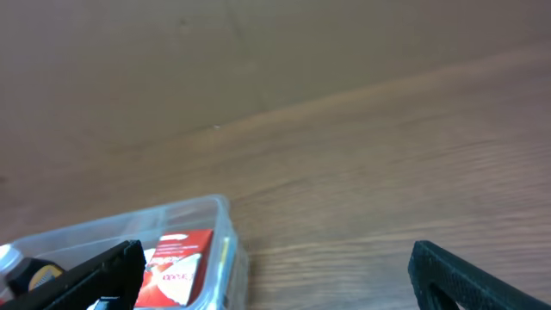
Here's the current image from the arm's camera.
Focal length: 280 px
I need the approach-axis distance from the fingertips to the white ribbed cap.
17.5 centimeters
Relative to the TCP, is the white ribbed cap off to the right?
no
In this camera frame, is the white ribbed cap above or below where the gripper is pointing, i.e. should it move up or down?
down
